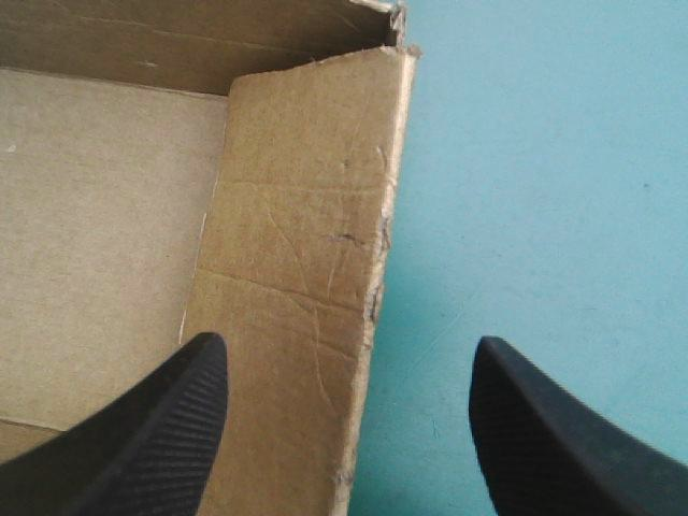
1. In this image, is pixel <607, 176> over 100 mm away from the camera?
Yes
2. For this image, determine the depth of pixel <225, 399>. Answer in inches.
4.7 in
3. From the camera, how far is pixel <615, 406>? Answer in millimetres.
260 mm
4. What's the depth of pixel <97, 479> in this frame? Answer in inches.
2.6 in
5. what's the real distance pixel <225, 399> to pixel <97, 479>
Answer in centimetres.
5.5 cm
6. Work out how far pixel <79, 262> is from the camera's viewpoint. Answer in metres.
0.273 m
